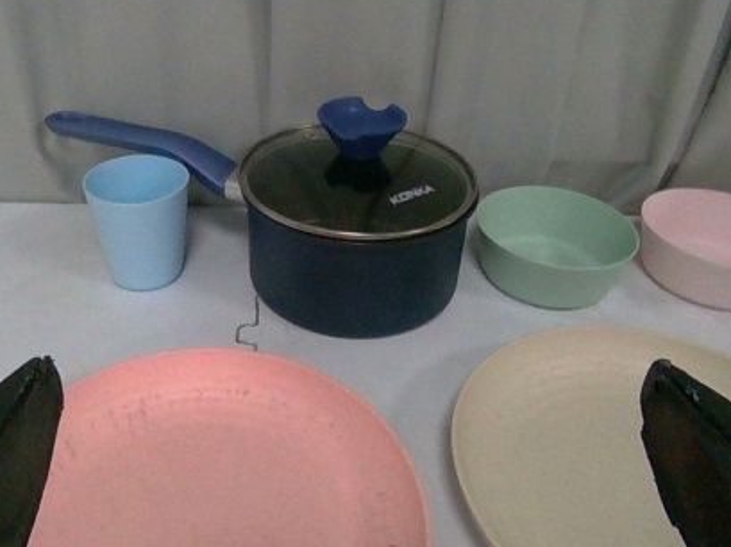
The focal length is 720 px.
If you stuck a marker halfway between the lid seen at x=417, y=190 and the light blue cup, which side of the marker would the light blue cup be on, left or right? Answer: left
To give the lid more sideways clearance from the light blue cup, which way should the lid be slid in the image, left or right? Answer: right
